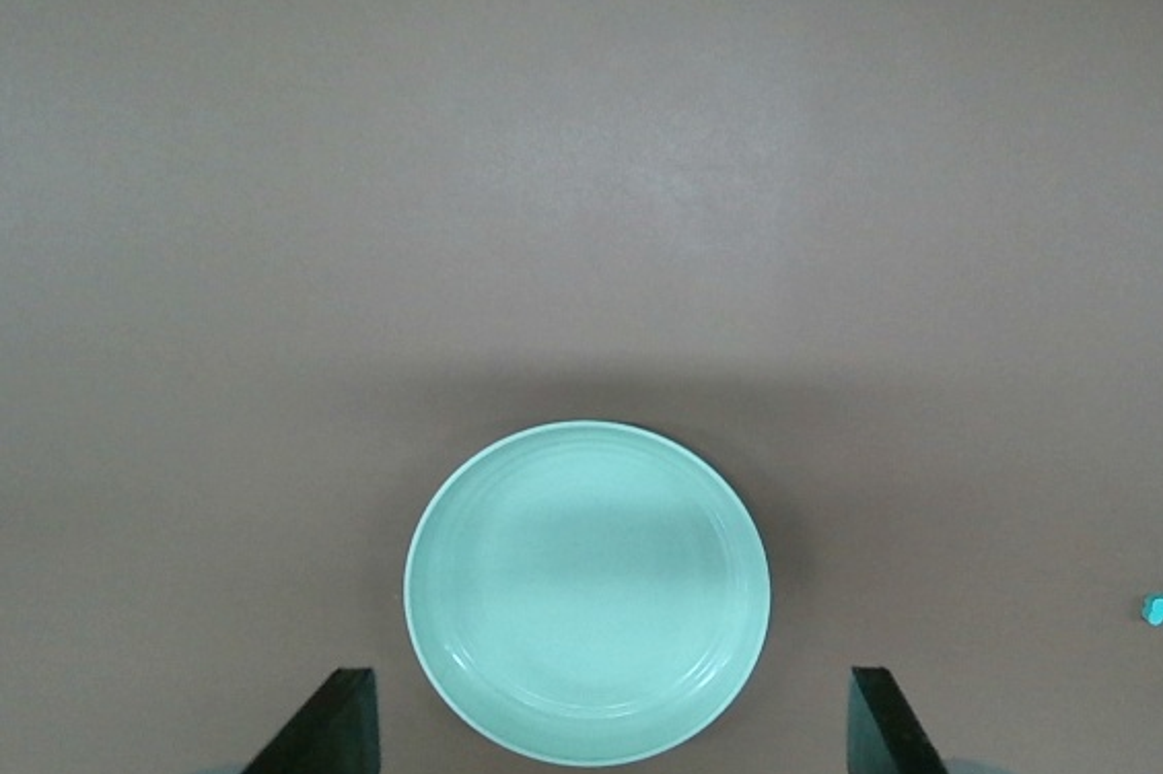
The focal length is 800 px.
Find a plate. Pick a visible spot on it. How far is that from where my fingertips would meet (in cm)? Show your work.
Where the fingertips would meet: pixel (614, 685), depth: about 16.4 cm
Plate: pixel (587, 579), depth: about 45.3 cm
Ahead = object depth - fingertip depth = 45.3 - 16.4 = 28.9 cm
Right of the fingertips: about -3.4 cm
Down from the fingertips: about 4.9 cm
Straight-line distance = sqrt(ahead^2 + right^2 + down^2) = sqrt(28.9^2 + (-3.4)^2 + 4.9^2) = 29.5 cm
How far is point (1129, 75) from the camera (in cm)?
41.8
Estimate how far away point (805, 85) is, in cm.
41.8
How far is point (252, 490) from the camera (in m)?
0.448
